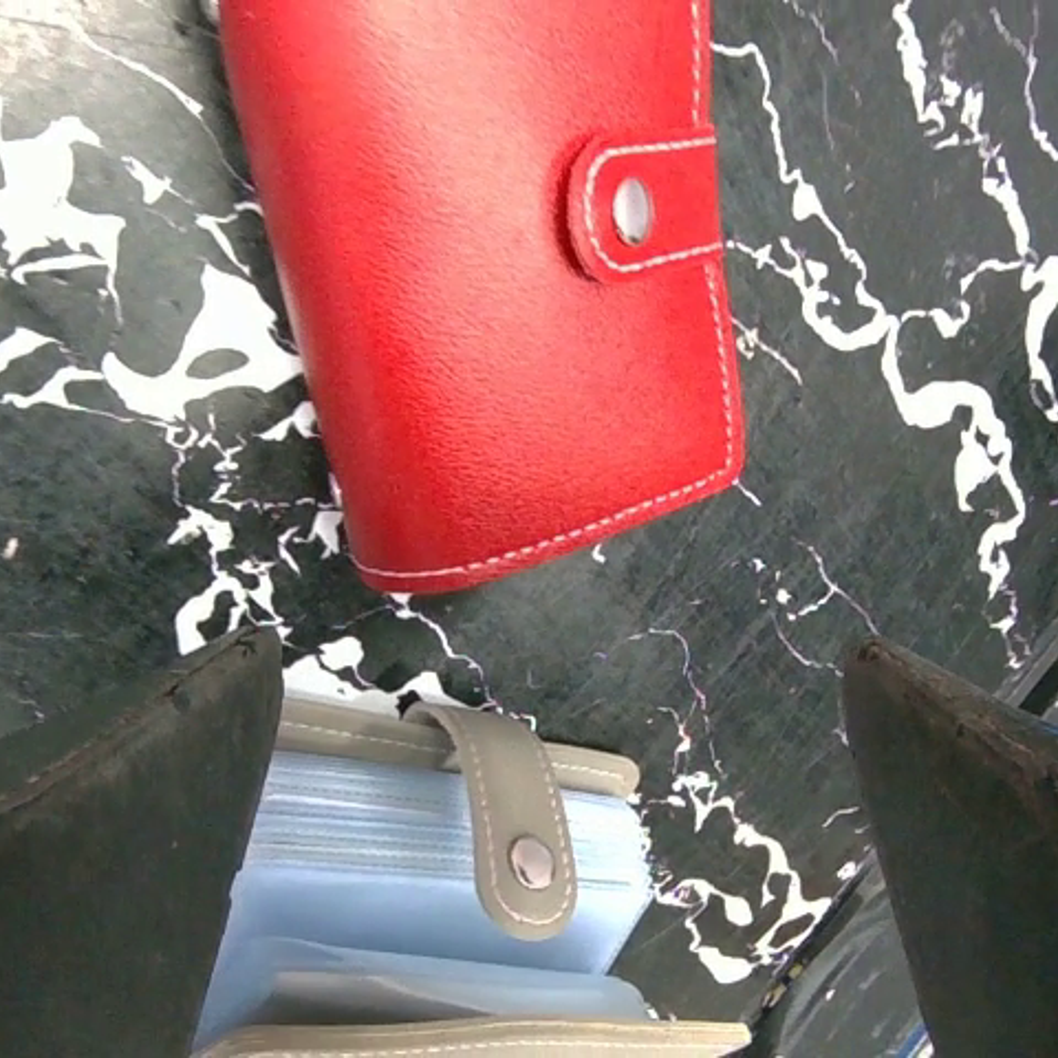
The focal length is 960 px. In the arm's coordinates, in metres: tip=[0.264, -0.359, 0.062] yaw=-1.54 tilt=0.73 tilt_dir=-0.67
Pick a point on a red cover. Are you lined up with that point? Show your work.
Red cover: pixel (516, 342)
Going straight down, the gripper lands at: (441, 558)
Offset right in the image: about -0.001 m
Offset up in the image: about 0.047 m
Image right, in the arm's axes = (cos(yaw), sin(yaw)) = (cos(-1.54), sin(-1.54)) = (0.031, -1.000)
Image up, in the arm's axes = (-sin(yaw), cos(yaw)) = (1.000, 0.031)
Move = offset right * image right + offset up * image up = -0.001 * (0.031, -1.000) + 0.047 * (1.000, 0.031) = (0.047, 0.002) m
Goal = tip + move = (0.264, -0.359) + (0.047, 0.002) = (0.311, -0.357) m
Distance to move = sqrt(0.047^2 + 0.002^2) = 0.047 m
Lined up (within 0.02 m)? 0.047 >= 0.02, so no
